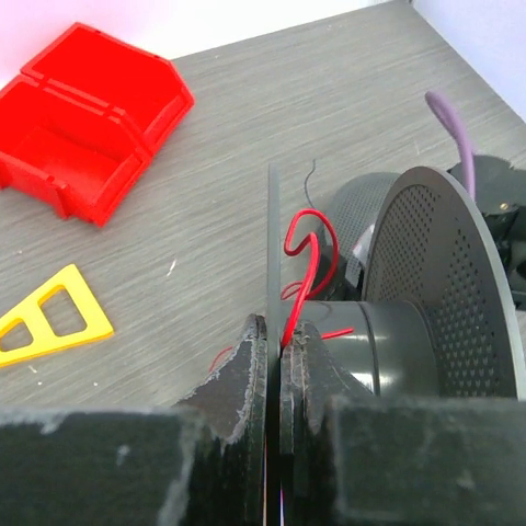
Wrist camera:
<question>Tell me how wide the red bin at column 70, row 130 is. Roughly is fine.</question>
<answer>7 inches.</answer>
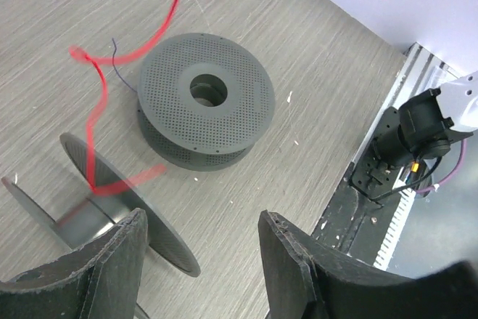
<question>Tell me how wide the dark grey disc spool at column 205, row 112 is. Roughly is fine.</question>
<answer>8 inches.</answer>
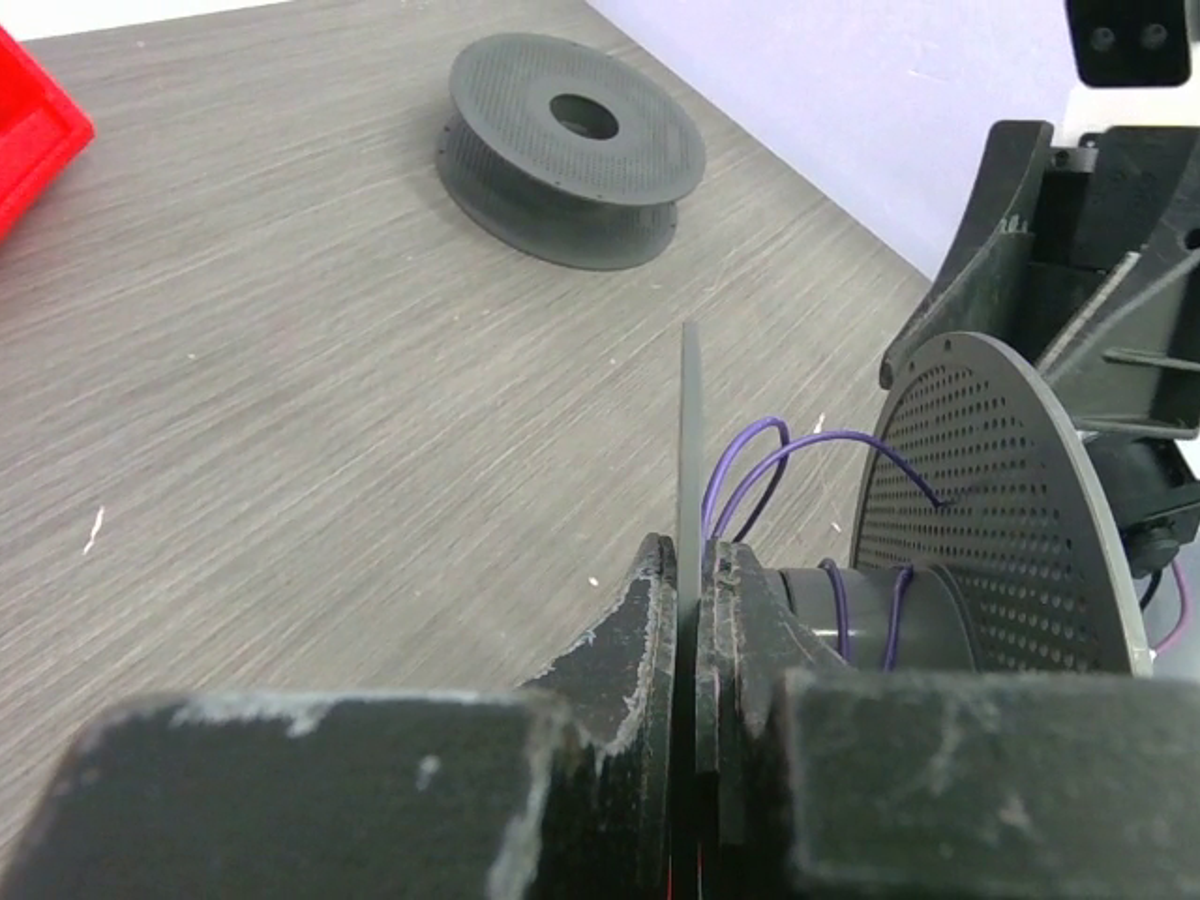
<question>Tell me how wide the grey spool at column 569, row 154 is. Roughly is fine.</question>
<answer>7 inches.</answer>
